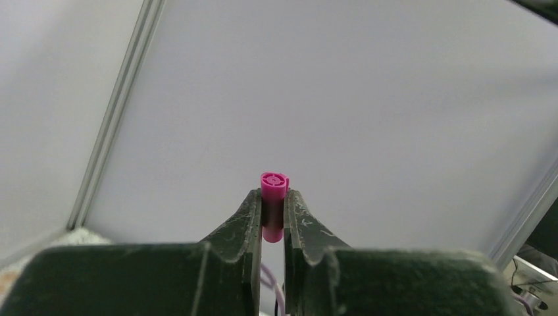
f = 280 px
Query: What's the camera's distance to the spot at pixel (x=462, y=134)? (Unit: m)
Result: That's 0.673 metres.
Query: Tell me how far into the scene the spot at pixel (x=183, y=108) sits, measured from the camera. (Unit: m)
Result: I'd estimate 0.712 metres.
Query: What distance separates the spot at pixel (x=290, y=103) from the camera? (Unit: m)
Result: Around 0.692 metres.
Query: Guess how far the spot at pixel (x=228, y=211) is from the lens. (Unit: m)
Result: Its depth is about 0.755 metres.
